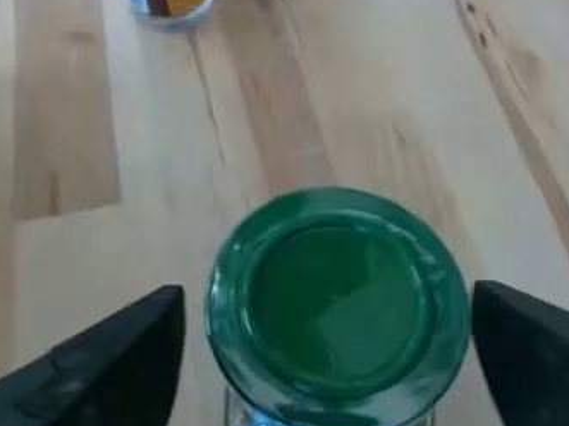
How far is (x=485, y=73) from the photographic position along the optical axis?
25.6 centimetres

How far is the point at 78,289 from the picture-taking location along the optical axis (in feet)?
0.675

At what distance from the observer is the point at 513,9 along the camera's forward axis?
27.5 cm

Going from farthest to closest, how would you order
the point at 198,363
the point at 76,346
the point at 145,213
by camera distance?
the point at 145,213 → the point at 198,363 → the point at 76,346

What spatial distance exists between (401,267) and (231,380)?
34mm

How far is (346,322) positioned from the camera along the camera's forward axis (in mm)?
90

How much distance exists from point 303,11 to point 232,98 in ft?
0.210

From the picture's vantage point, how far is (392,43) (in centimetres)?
26.5

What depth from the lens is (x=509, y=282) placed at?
0.208 metres

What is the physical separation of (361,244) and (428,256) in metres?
0.012

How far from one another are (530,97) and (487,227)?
0.072 meters

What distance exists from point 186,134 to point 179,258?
0.058 m

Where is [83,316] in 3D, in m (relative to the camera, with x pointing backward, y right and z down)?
(-0.201, -0.073, 0.038)

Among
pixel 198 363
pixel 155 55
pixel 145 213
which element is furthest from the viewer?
pixel 155 55

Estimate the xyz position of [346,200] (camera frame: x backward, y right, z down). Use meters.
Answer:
(-0.099, 0.011, -0.002)

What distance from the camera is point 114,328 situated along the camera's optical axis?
0.270 ft

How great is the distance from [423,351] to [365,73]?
188mm

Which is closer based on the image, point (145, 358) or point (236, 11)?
point (145, 358)

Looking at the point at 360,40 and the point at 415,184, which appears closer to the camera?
the point at 415,184

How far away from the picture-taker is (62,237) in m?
0.216

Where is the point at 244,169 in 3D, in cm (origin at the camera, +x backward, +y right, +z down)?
(-23.1, -1.7, -1.8)

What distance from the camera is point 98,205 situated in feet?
0.731

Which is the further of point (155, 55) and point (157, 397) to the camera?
point (155, 55)
